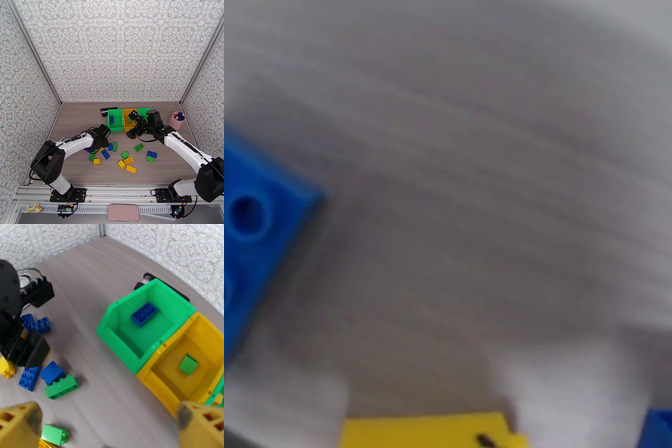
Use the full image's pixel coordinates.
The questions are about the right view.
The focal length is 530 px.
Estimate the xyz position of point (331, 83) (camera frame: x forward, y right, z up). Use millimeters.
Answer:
(106, -25, 30)

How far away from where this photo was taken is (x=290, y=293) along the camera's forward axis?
112mm

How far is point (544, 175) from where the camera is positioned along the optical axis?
112mm

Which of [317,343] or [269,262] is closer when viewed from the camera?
[269,262]

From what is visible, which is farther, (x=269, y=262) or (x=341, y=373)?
(x=341, y=373)

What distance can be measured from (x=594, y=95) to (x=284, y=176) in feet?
0.22

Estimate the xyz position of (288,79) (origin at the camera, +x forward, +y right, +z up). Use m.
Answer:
(0.105, -0.034, 0.031)

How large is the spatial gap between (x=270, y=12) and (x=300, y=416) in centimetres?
9.4

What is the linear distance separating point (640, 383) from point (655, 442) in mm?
16

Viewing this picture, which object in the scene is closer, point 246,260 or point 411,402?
point 246,260

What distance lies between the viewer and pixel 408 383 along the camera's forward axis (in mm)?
116

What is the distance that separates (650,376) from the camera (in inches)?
4.74

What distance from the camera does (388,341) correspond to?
0.12 metres

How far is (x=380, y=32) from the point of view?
0.10 meters

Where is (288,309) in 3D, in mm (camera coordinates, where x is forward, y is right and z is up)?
(112, -36, -19)

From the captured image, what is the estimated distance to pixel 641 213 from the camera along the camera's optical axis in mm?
114

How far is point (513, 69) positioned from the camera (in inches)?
4.26

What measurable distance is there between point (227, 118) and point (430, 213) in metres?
0.05

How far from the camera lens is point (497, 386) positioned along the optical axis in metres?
0.12

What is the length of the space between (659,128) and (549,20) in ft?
0.12
